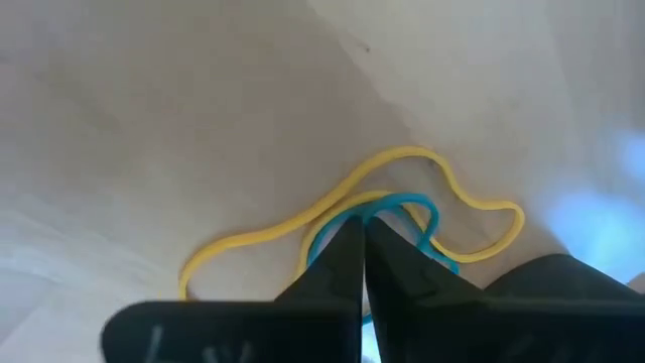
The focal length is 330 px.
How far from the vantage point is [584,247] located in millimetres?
146

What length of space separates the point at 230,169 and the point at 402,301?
0.148 feet

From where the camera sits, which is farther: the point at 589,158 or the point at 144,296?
the point at 589,158

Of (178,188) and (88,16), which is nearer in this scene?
(88,16)

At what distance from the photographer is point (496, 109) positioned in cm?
8.5

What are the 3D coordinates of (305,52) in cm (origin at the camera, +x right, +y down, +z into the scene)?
(-0.3, -2.5, 6.3)

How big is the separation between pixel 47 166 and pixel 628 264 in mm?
243

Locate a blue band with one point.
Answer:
(404,214)

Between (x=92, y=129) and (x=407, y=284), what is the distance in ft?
0.22

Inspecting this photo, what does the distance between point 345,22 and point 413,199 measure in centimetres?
5.7

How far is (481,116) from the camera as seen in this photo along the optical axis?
0.09 metres

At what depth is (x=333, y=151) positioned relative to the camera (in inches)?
3.08

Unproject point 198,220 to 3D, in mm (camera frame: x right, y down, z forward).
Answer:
(-29, 9, 79)

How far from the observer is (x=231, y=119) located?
0.07 m

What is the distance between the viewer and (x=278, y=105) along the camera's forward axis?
0.07 m

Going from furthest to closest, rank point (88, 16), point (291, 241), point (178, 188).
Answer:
point (291, 241) → point (178, 188) → point (88, 16)

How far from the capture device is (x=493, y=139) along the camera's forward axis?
0.299 feet

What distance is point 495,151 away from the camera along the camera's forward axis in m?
0.09
